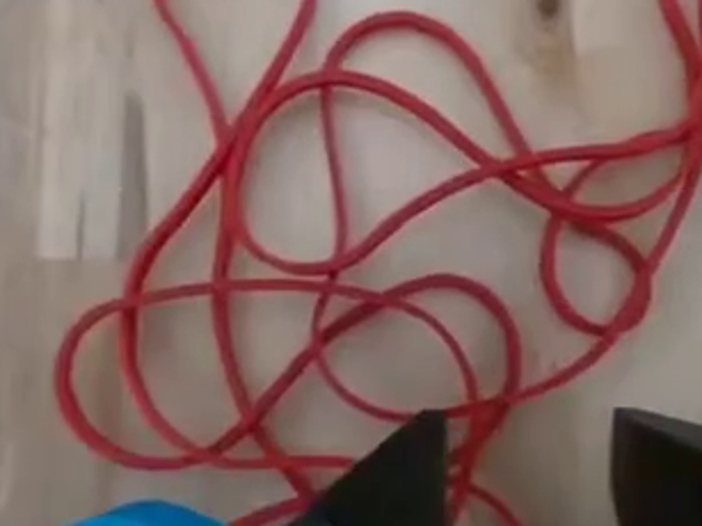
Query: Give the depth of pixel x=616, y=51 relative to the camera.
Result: 12.3cm
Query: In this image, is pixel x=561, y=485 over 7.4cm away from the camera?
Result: yes
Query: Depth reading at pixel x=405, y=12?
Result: 12.6cm
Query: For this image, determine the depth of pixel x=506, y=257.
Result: 12.0cm
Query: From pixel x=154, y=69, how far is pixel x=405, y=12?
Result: 4.2cm
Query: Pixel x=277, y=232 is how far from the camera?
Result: 12.4cm
